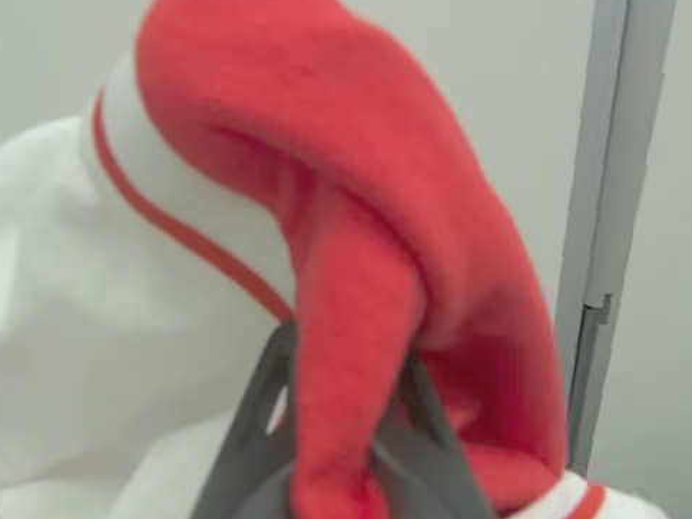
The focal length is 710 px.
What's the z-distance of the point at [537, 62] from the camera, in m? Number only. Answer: 0.586
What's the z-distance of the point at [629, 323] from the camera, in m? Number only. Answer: 0.695
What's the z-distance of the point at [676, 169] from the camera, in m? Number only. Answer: 0.636
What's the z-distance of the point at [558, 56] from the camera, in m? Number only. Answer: 0.586
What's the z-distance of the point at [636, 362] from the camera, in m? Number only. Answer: 0.714
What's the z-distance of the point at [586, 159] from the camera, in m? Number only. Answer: 0.624
